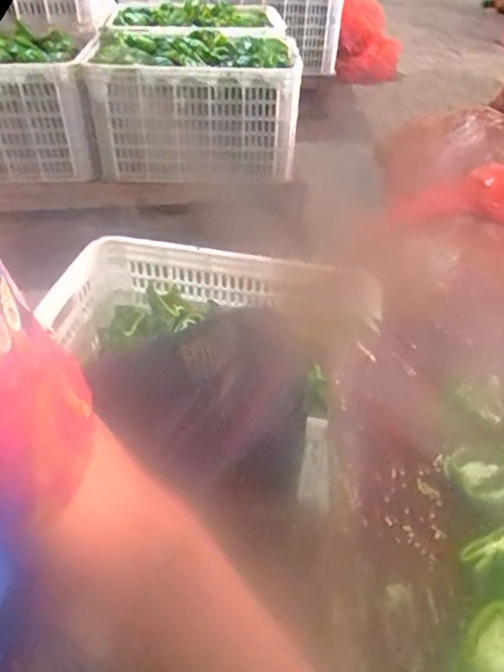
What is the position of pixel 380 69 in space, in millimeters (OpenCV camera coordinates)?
(569, -1177, 2351)

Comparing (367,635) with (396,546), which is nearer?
(367,635)

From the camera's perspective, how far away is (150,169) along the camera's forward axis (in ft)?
4.37

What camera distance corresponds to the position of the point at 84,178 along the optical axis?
133.5 cm

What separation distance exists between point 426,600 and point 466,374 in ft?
0.90

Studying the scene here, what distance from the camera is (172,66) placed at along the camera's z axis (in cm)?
123.6

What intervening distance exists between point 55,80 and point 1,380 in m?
1.19

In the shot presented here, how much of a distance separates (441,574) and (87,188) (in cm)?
120.9

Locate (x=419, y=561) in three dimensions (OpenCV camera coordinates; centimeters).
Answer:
(14.6, 19.7, 46.5)

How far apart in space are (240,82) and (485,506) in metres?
1.05

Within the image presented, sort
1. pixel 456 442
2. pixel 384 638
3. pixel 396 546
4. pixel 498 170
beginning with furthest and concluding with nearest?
pixel 498 170 → pixel 456 442 → pixel 396 546 → pixel 384 638

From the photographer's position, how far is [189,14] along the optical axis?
1556 millimetres

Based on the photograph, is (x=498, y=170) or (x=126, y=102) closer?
(x=498, y=170)

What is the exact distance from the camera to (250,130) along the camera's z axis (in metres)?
1.28

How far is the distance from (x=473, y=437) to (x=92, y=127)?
112.4cm

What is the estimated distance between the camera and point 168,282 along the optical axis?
1.00m

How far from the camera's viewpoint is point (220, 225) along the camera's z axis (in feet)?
4.70

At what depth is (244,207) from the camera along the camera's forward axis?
4.645 feet

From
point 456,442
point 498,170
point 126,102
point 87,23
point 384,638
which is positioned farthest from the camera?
point 87,23

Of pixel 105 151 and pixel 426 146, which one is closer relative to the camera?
pixel 105 151

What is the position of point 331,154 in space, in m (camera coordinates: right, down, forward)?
(0.286, -0.650, 1.902)

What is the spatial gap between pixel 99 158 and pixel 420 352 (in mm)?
990

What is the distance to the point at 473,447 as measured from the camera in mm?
540
